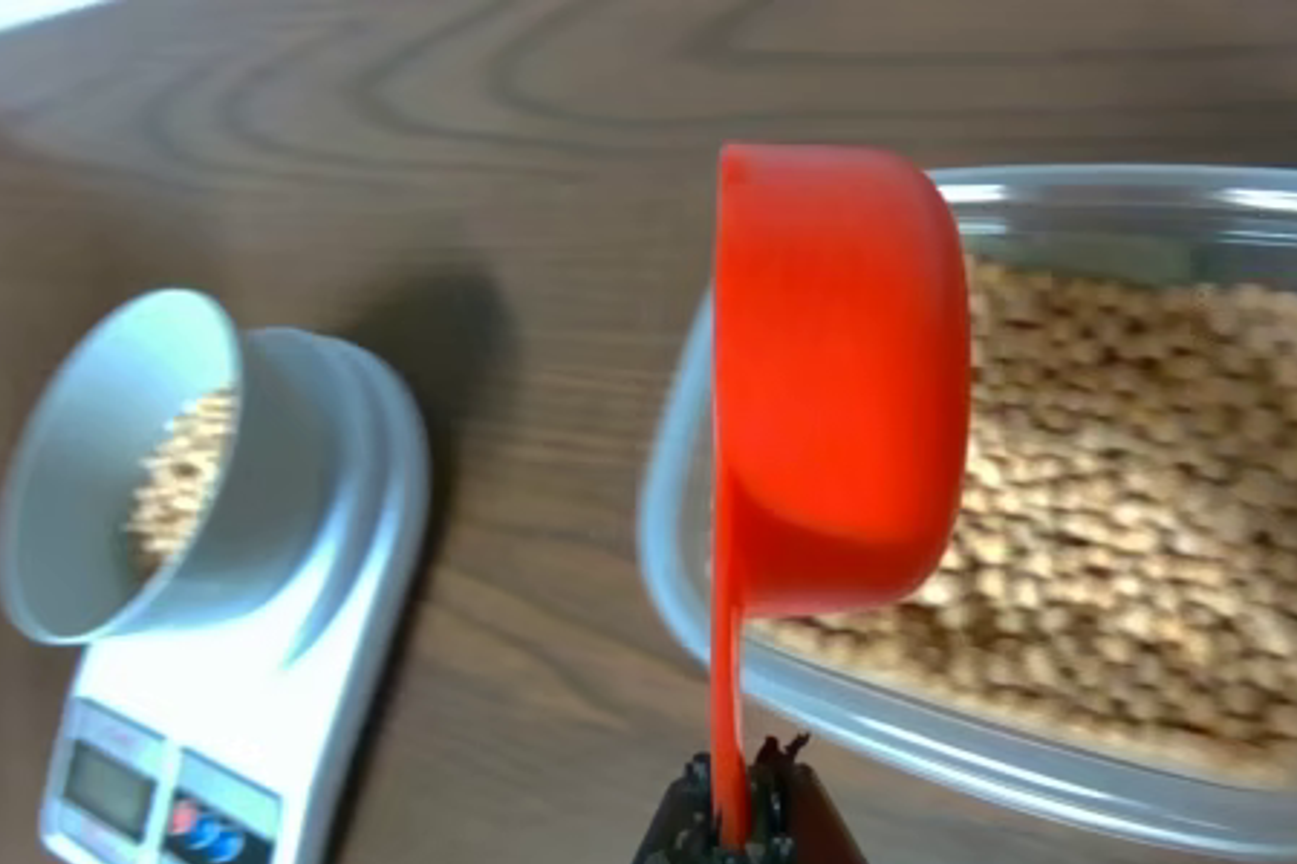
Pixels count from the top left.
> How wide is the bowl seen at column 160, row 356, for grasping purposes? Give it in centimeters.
11.9 centimeters.
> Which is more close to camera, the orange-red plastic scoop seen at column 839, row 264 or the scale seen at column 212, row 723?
The orange-red plastic scoop.
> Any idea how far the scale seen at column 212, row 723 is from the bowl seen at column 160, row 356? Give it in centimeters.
13.4 centimeters.
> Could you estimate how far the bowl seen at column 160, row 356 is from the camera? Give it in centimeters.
33.6 centimeters.
